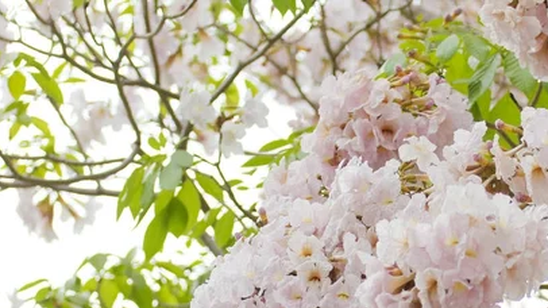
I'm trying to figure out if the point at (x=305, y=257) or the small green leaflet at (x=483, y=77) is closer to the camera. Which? The point at (x=305, y=257)
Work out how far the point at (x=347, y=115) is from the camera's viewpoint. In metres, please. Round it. 1.62m
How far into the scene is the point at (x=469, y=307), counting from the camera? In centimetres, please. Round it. 130cm
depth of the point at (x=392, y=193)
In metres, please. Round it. 1.46m
